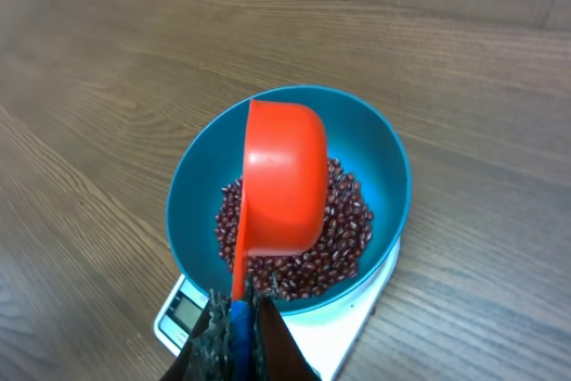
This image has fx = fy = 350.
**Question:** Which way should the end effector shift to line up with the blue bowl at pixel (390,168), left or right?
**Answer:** Right, judging by the image.

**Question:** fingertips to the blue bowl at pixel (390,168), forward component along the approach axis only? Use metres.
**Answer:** Roughly 0.147 m.

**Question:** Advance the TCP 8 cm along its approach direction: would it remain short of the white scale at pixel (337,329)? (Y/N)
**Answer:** Y

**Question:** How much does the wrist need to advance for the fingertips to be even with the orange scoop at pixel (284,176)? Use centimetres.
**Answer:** 3.0 cm.

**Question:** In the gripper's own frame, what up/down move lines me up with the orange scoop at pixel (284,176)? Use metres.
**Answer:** The up/down move of the end effector in its own frame that lines it up with the orange scoop at pixel (284,176) is 0.027 m up.

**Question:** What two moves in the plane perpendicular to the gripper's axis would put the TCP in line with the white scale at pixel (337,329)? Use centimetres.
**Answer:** Aligning the claw with the white scale at pixel (337,329) in the gripper frame takes 6.3 cm right and 13.1 cm down.

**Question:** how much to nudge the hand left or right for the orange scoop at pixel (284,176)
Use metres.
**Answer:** For the orange scoop at pixel (284,176): 0.010 m right.

